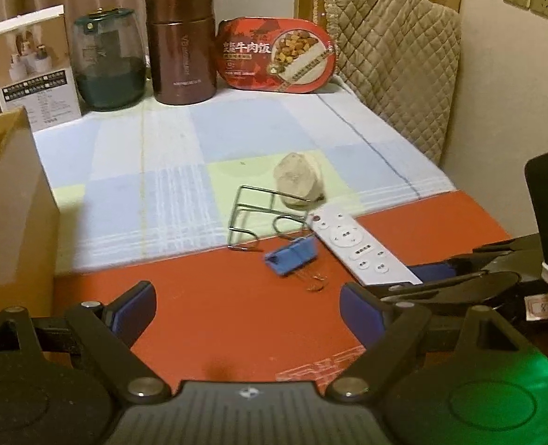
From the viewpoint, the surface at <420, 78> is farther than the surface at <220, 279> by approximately 456 mm.
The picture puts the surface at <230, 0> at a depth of 969 mm.
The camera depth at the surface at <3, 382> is 50 mm.
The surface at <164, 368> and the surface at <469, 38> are 1012 mm apart.
